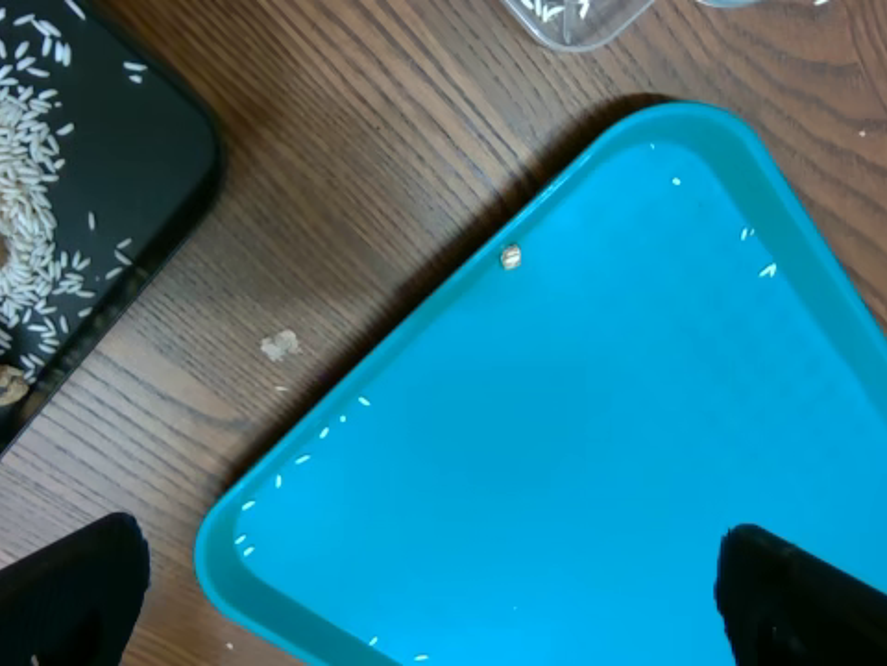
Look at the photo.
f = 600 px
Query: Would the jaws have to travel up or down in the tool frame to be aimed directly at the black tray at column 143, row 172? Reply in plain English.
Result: Move the gripper up.
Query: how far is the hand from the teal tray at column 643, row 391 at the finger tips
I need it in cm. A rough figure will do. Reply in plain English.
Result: About 21 centimeters straight-line.
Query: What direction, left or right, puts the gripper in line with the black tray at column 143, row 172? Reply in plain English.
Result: Left for the black tray at column 143, row 172.
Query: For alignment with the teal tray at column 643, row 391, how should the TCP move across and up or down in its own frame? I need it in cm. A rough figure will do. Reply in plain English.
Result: Move the gripper 10 centimeters to the right and 7 centimeters down.
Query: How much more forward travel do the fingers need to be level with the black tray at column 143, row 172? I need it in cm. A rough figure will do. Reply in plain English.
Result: Approximately 14 centimeters.
